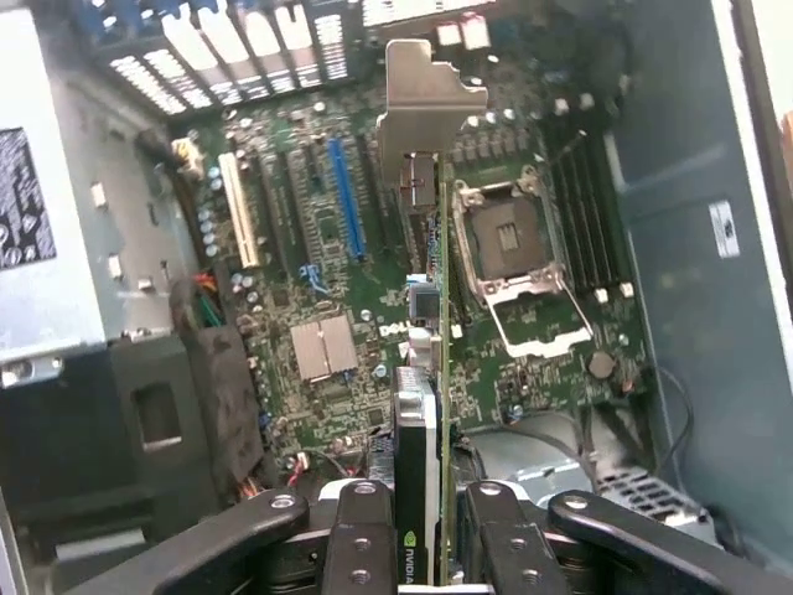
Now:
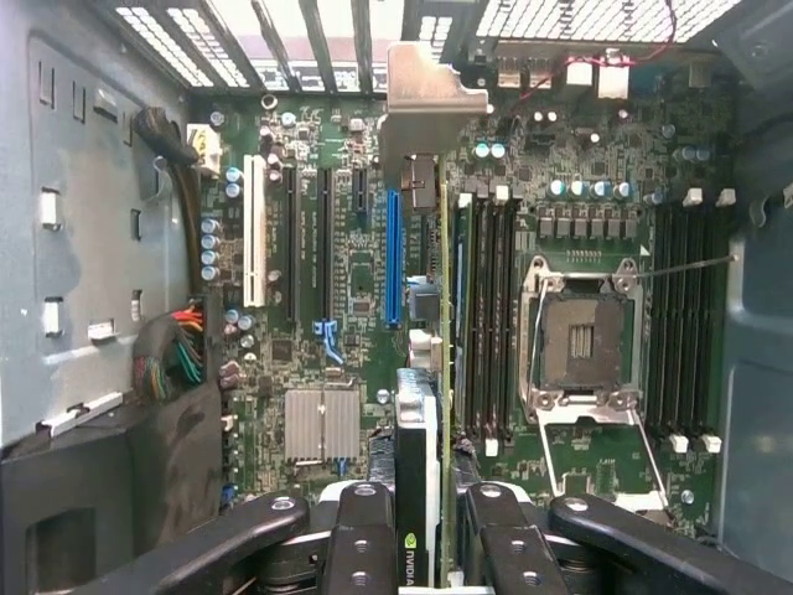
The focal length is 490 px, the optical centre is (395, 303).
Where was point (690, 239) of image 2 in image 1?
[573, 142]
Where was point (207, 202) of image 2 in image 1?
[199, 199]
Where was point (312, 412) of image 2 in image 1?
[314, 338]
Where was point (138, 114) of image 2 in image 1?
[137, 136]
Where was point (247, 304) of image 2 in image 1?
[246, 265]
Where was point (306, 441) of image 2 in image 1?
[315, 362]
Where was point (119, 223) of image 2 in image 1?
[141, 212]
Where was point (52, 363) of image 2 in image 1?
[121, 297]
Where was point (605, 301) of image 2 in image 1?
[518, 202]
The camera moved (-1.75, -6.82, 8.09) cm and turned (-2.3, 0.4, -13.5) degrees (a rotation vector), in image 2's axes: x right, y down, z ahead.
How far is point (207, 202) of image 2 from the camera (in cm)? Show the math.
Same point in image 1: (199, 199)
Lens distortion: small
With the camera's turn undone = (199, 199) rotated by (2.3, -0.4, 13.5) degrees = (225, 134)
Parallax in y = 134 - 202 = -68 px
Pixels from centre = 134 - 303 = -169 px
Depth = (focal length * move down - pixels from centre * move ahead) / parallax = (490 * (-6.82) - (-169) * 8.09) / (-68) = (-3341.8 - (-1367.21)) / (-68) = -1974.59 / (-68) = 29.0 cm
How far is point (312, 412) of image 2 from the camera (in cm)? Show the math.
Same point in image 1: (314, 338)
Lens distortion: small
With the camera's turn undone = (314, 338) rotated by (2.3, -0.4, 13.5) degrees = (307, 298)
Parallax in y = 298 - 412 = -114 px
Pixels from centre = 298 - 303 = -5 px
Depth = (focal length * move down - pixels from centre * move ahead) / parallax = (490 * (-6.82) - (-5) * 8.09) / (-114) = (-3341.8 - (-40.45)) / (-114) = -3301.35 / (-114) = 29.0 cm
